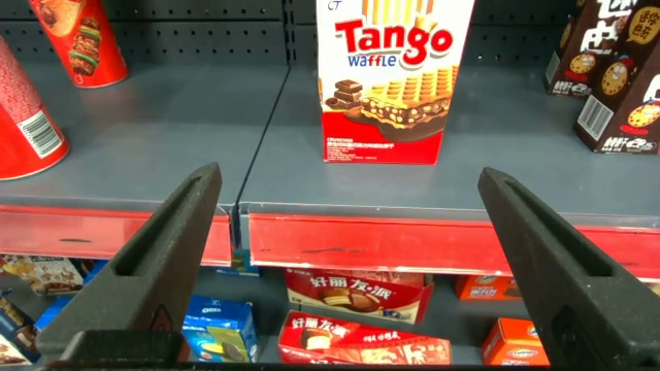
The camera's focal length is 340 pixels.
So how far is the surface at column 561, row 174 from the surface at column 441, row 148? No need to be exact.
=> 99 millimeters
Where in the image do you see a red edge strip, and how far from the camera (in mm)?
=> column 414, row 232, 249 millimeters
